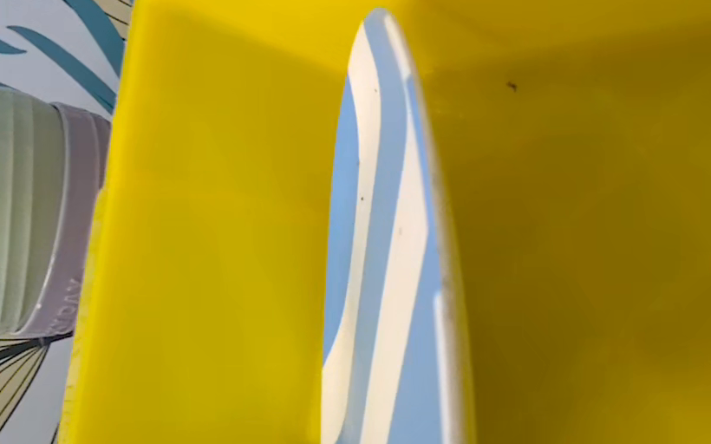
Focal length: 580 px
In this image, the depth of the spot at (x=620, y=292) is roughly 16cm.
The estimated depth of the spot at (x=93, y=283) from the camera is 22cm.
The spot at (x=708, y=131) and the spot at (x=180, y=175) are 18cm apart.
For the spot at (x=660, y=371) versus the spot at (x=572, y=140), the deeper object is the spot at (x=572, y=140).
